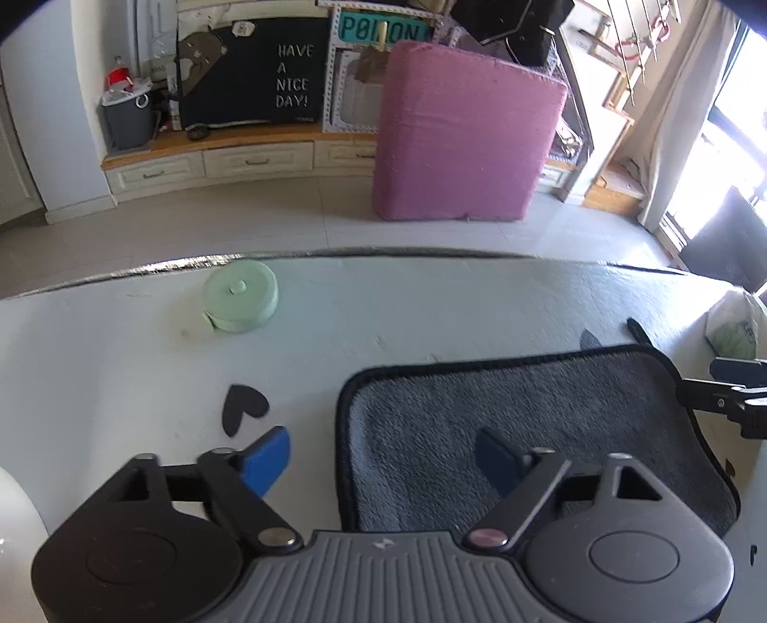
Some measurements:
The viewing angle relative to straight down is 37°.
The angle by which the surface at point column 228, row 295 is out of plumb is 80°.
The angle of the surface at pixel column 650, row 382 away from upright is 85°.
